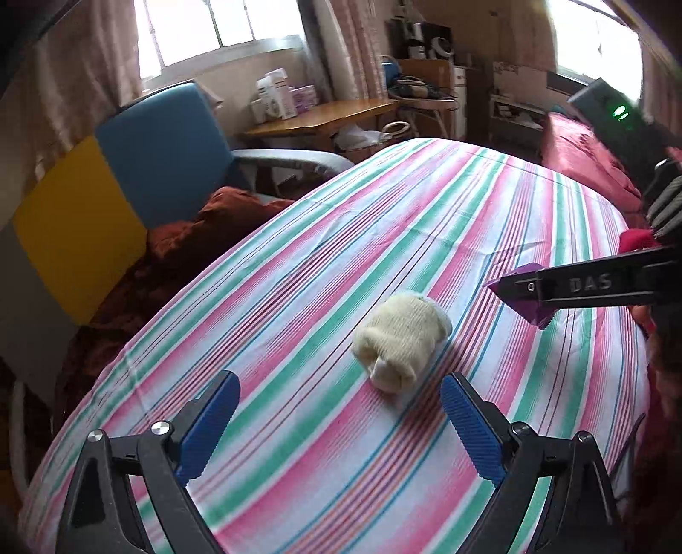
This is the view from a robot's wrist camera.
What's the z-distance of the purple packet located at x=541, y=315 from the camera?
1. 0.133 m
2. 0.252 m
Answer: 1
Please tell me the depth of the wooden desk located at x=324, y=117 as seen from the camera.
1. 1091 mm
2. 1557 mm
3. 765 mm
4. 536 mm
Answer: 3
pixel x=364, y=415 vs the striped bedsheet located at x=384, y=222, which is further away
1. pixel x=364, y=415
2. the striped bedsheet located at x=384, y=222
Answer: 2
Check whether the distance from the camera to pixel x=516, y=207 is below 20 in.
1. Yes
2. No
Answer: 1
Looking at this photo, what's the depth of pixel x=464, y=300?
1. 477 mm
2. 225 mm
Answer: 2
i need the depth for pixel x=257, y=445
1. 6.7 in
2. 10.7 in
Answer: 1
